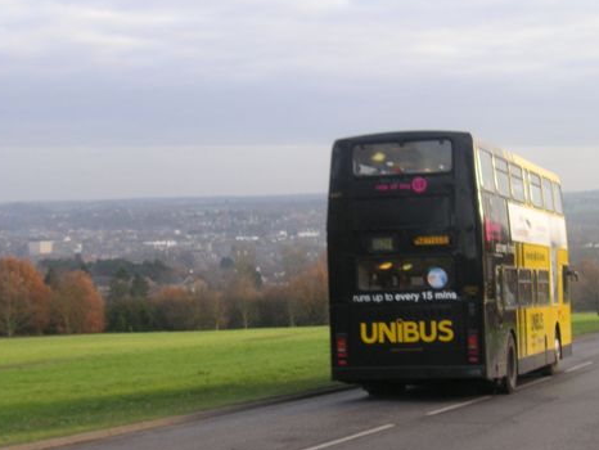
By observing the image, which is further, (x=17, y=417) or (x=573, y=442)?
(x=17, y=417)

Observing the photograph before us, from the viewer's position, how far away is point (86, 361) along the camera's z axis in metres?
47.2

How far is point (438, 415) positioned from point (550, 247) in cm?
1029

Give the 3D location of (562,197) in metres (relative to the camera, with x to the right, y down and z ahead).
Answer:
(6.88, -0.72, 29.36)

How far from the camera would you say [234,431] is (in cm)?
1623

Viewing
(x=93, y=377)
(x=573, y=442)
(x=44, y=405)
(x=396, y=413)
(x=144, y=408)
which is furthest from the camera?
(x=93, y=377)

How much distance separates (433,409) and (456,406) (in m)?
0.55

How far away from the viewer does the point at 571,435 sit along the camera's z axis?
14842 mm

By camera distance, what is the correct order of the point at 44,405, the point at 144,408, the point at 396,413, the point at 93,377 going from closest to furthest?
the point at 396,413 < the point at 144,408 < the point at 44,405 < the point at 93,377

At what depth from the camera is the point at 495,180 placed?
2108 cm

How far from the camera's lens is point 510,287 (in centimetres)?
2188

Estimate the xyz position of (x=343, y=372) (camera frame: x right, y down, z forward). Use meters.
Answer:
(0.80, 2.64, 20.21)

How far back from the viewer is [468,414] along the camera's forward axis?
1787 centimetres

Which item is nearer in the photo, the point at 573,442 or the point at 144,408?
the point at 573,442

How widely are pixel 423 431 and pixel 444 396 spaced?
5.87m

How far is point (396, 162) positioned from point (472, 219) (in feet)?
5.52

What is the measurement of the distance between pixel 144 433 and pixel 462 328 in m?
6.05

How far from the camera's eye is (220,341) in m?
61.9

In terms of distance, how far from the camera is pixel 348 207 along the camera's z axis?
20.1 m

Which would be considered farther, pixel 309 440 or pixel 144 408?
pixel 144 408

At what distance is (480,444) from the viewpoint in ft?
46.3

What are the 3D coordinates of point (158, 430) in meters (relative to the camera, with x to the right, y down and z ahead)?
(-2.12, 3.09, 17.08)

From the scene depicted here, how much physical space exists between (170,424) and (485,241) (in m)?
6.35
